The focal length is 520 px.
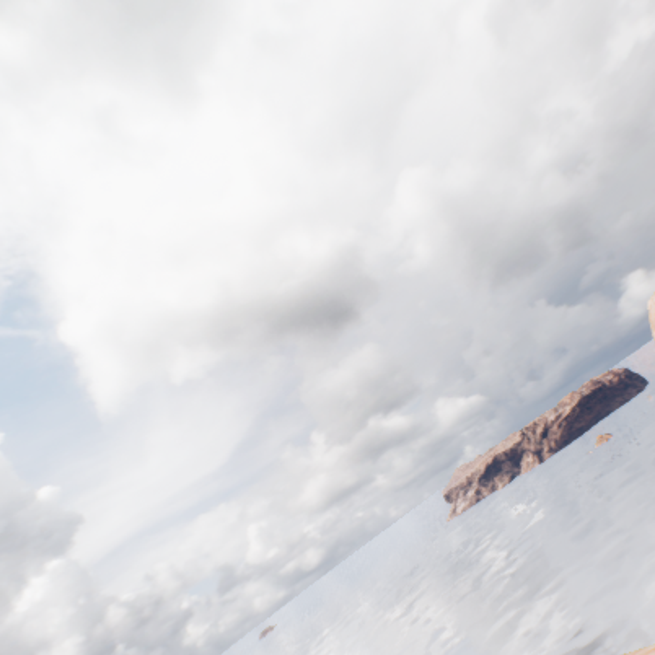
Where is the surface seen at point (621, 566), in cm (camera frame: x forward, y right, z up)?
(6253, 3965, -3221)

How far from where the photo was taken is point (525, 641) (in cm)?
6109

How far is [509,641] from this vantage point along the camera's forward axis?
6435cm

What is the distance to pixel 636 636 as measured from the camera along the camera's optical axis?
45897 mm

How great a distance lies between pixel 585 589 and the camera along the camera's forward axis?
63.6m

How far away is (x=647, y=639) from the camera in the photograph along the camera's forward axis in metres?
44.2

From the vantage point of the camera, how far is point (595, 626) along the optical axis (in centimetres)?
5286

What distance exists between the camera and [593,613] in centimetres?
5581

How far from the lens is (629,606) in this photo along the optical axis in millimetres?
51819

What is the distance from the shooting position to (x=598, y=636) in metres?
50.5

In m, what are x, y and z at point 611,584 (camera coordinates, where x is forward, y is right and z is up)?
(59.78, 36.79, -33.22)
